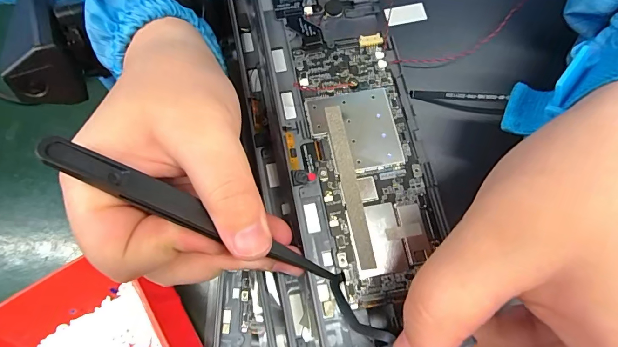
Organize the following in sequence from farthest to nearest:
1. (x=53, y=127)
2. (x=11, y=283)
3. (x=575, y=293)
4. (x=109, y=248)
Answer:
(x=53, y=127) > (x=11, y=283) > (x=109, y=248) > (x=575, y=293)

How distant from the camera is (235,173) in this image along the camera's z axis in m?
0.118

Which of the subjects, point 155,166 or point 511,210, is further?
point 155,166

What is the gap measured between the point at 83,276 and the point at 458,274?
0.241 metres

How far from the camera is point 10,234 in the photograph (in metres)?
0.261

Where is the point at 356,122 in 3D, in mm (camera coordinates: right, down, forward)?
(21, -23, 169)

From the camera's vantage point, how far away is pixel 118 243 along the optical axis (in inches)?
4.52

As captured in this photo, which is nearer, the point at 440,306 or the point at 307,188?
the point at 440,306

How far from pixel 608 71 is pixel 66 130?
0.344 m

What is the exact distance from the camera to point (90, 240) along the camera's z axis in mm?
112

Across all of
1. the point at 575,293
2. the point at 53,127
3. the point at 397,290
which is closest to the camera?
the point at 575,293

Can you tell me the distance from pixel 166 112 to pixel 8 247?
24.2cm

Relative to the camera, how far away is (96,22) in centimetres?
16.0

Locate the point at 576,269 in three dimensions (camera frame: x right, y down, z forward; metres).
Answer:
(0.057, 0.021, 0.080)

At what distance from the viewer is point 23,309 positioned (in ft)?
0.729

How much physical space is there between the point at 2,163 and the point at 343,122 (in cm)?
29.1

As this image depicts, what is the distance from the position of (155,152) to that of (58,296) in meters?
0.182

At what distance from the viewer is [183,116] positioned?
123 millimetres

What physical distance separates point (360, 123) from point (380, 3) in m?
0.070

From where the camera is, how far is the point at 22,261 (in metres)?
0.258

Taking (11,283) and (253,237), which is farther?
(11,283)

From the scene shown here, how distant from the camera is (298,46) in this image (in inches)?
7.14

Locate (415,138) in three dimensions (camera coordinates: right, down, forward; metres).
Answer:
(0.049, -0.016, 0.170)
